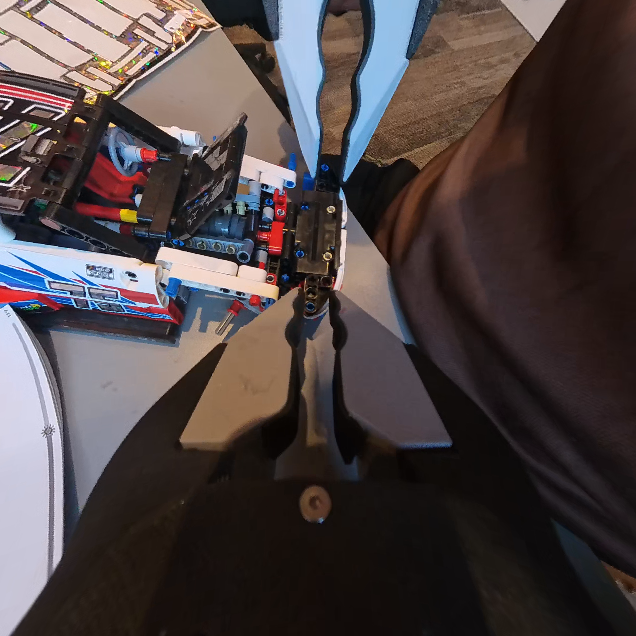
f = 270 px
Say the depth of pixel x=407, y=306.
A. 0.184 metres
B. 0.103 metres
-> A.
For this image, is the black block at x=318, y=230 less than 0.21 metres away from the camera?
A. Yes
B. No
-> A.
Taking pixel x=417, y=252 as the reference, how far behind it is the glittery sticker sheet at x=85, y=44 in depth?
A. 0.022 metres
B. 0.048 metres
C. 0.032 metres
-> B.
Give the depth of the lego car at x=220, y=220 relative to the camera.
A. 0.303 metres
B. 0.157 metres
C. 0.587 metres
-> B.
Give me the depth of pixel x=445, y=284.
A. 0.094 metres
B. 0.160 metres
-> B.
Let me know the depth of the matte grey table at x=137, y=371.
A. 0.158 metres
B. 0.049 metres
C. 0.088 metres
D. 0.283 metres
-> A.
